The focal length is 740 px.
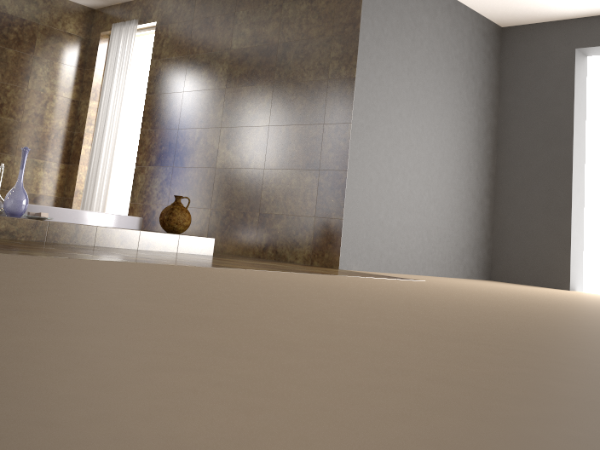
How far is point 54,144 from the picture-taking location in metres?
7.84

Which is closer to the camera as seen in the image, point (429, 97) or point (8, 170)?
point (429, 97)

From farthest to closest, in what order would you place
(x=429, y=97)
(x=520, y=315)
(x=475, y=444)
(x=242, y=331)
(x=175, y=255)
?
(x=429, y=97)
(x=175, y=255)
(x=520, y=315)
(x=242, y=331)
(x=475, y=444)

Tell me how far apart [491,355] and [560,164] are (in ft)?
19.3

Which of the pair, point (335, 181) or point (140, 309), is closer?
point (140, 309)

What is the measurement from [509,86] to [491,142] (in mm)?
600

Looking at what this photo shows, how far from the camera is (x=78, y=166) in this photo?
7.87m

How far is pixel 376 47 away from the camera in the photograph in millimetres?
5688

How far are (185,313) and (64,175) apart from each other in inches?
272

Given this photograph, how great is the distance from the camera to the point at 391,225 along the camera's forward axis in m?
5.96

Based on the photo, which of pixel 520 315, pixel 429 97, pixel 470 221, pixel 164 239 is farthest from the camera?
pixel 470 221

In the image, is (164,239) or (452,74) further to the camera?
(452,74)

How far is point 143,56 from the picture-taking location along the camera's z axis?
810 centimetres

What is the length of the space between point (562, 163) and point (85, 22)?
5223 millimetres

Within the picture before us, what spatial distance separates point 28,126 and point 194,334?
23.0ft

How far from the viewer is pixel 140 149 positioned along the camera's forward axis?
719 cm

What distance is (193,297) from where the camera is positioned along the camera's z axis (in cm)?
187

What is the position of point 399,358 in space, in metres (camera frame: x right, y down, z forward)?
(0.16, 0.20, 1.23)

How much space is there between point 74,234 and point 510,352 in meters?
3.51

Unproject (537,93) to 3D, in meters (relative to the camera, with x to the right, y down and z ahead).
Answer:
(2.28, -1.26, 7.01)

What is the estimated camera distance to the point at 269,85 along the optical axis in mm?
6100

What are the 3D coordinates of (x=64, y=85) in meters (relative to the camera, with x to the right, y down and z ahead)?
(-2.58, -1.50, 7.86)

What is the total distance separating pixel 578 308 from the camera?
3.54 m
